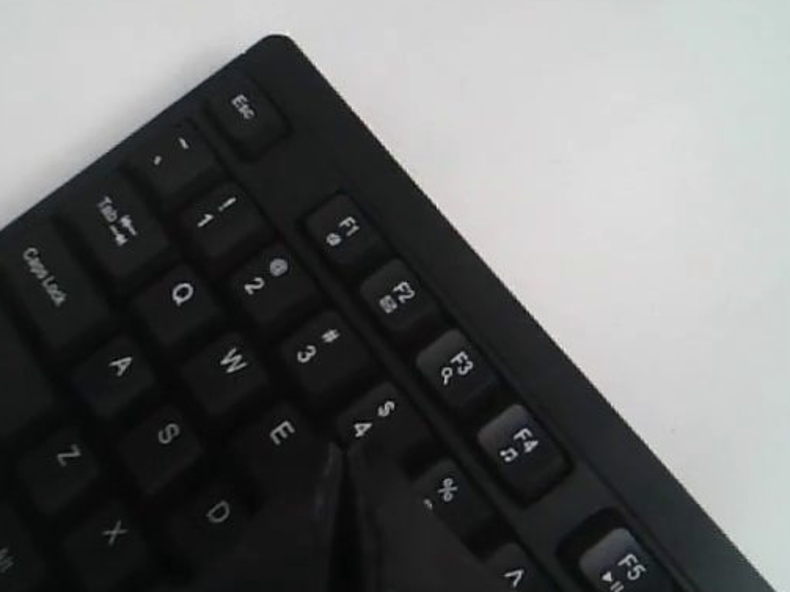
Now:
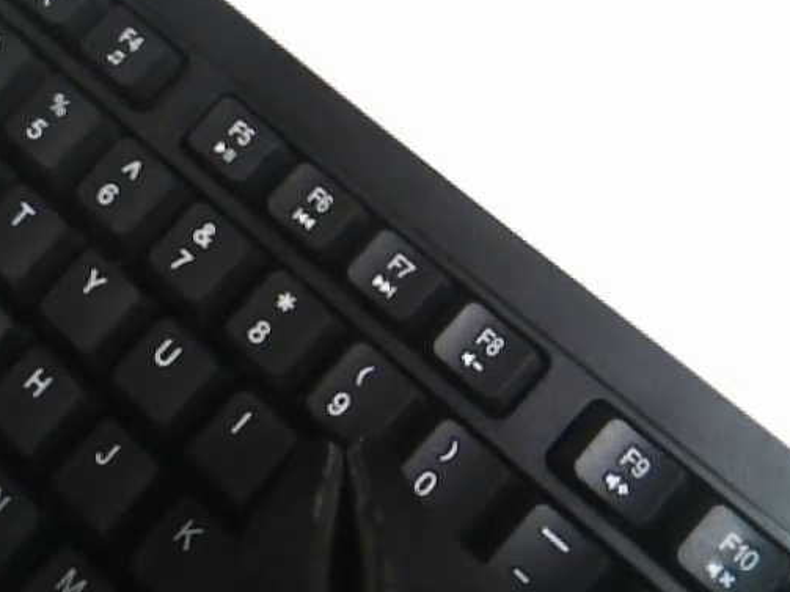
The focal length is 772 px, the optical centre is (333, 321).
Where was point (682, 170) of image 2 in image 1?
out of view
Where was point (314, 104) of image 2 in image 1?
[703, 543]
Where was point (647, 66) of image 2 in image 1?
out of view
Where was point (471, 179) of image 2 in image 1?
out of view
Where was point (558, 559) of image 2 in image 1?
out of view
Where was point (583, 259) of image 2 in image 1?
out of view
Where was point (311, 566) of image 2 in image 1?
on the gripper
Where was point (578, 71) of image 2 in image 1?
out of view
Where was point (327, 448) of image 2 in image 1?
on the gripper
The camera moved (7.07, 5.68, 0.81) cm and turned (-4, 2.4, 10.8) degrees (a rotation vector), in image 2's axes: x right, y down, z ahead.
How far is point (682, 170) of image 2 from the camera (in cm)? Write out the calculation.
In image 1: out of view, so can't triangulate
Depth by eye ≈ 15.7 cm
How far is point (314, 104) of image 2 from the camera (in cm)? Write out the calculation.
In image 1: (703, 543)
Lens distortion: small
Corrected for the turn = (703, 543) rotated by (4, -2.4, -10.8) degrees = (688, 415)
Disparity in x = 688 − 314 = 374 px
Pixels from centre = 688 − 333 = 355 px
Depth = (focal length × move right − pixels from centre × move ahead) ÷ disparity = (772 × 7.07 − 355 × 0.81) ÷ 374 = (5458.04 − 287.55) ÷ 374 = 5170.49 ÷ 374 = 13.8 cm
